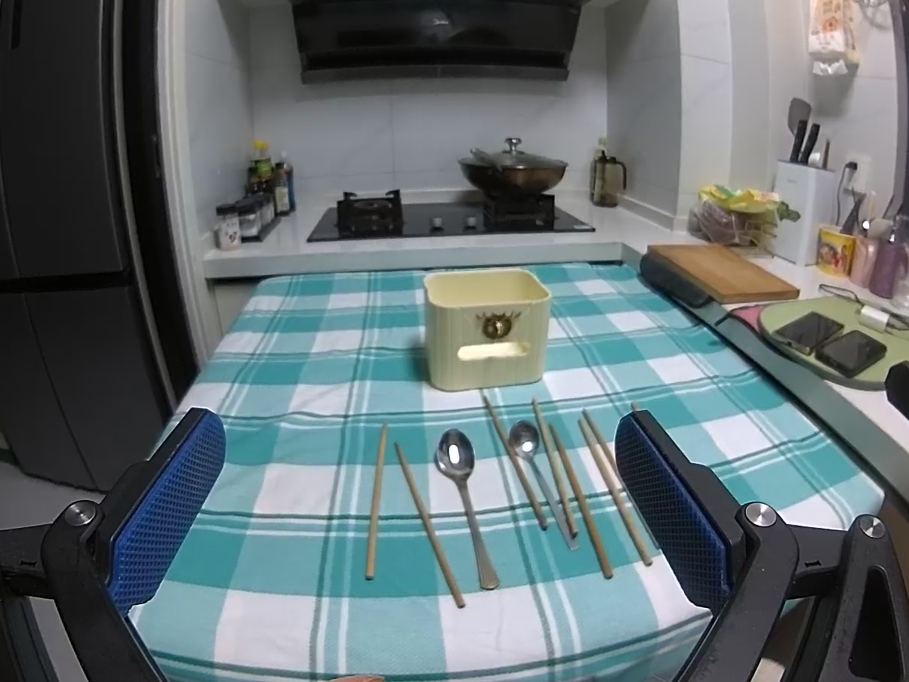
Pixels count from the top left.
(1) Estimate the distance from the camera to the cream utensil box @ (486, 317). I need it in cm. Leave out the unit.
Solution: 58.0
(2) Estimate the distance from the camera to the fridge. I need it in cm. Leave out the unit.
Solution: 76.3
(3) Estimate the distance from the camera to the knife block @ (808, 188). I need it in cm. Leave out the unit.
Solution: 81.3
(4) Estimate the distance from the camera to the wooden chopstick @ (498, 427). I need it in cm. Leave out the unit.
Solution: 53.2
